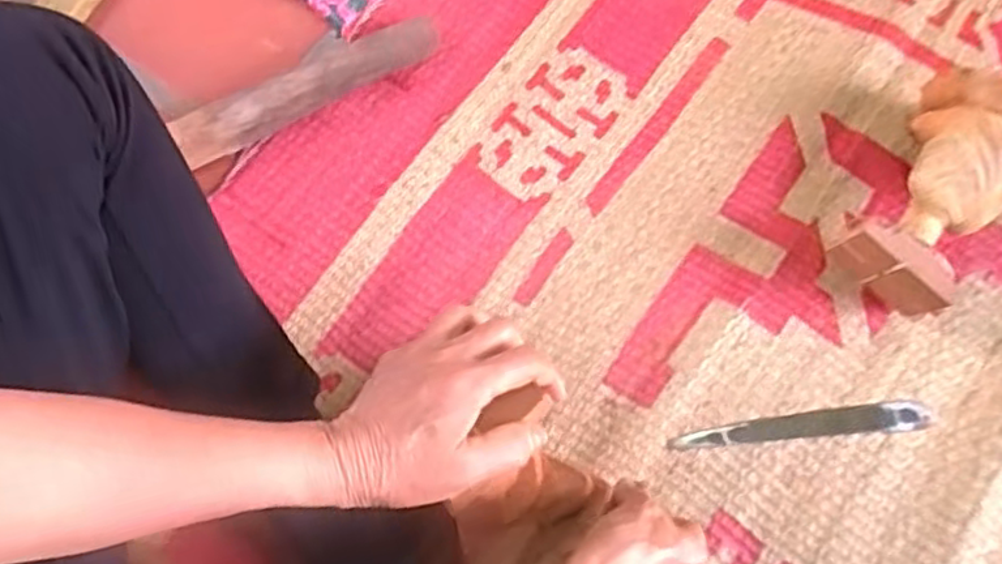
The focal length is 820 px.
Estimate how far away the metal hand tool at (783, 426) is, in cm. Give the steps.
Edge pixels: (671, 439), (931, 417)
Real size across the view ≈ 19.7 cm
Apparent size = √((931 - 671)² + (439 - 417)²) = 261 px
Depth = focal length · real size / apparent size = 820 · 19.7 / 261 = 61.9 cm
